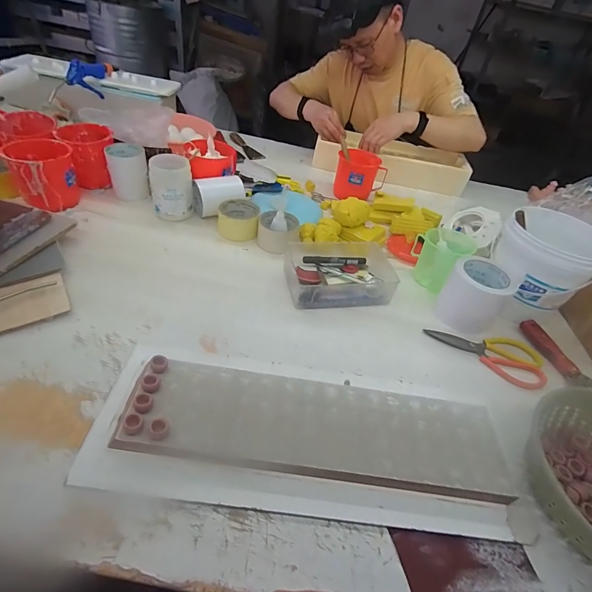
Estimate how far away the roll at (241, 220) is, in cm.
76.4
